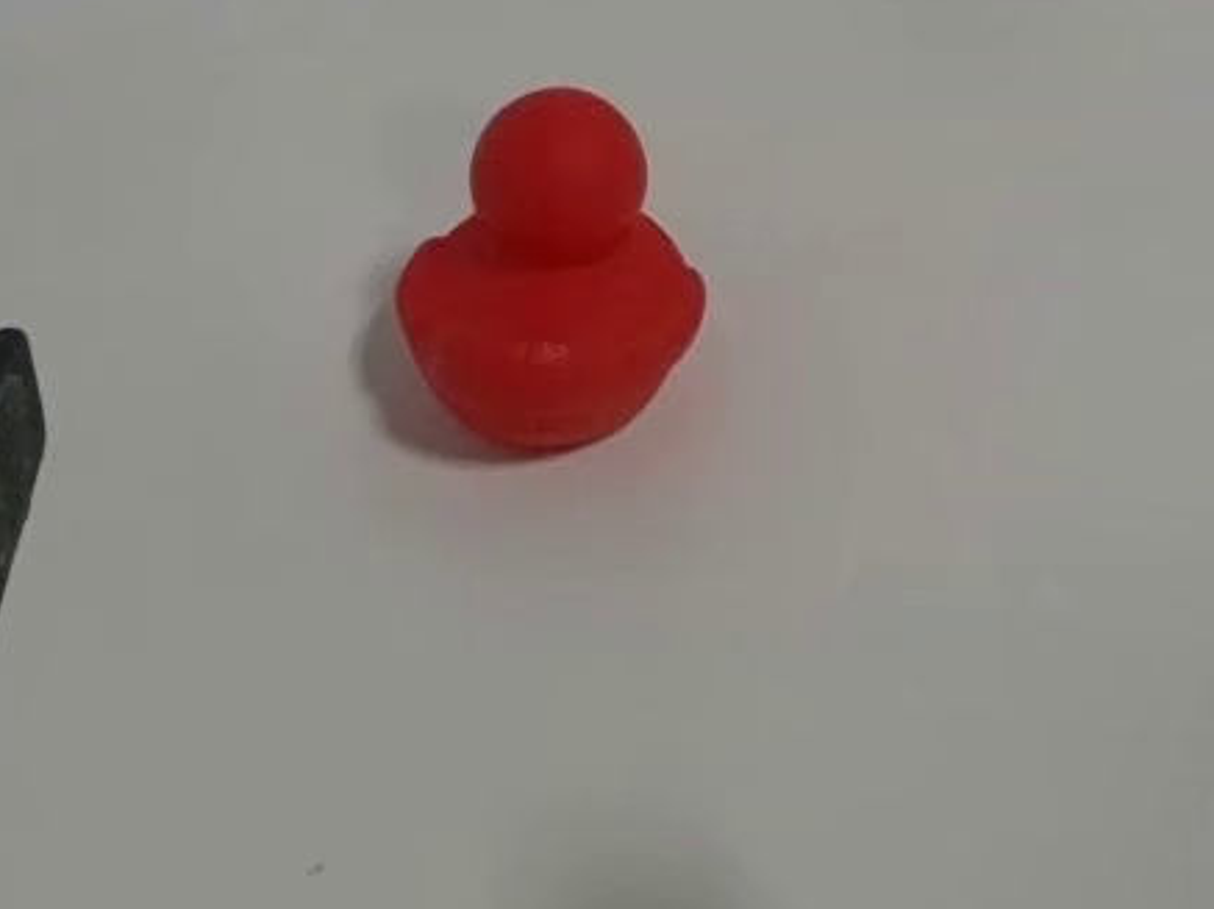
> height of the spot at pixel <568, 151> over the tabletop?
Relative to the tabletop, the height of the spot at pixel <568, 151> is 0.040 m.
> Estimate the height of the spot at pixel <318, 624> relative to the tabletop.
The spot at pixel <318, 624> is 0.000 m above the tabletop.
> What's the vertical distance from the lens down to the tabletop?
The camera is 0.186 m above the tabletop.
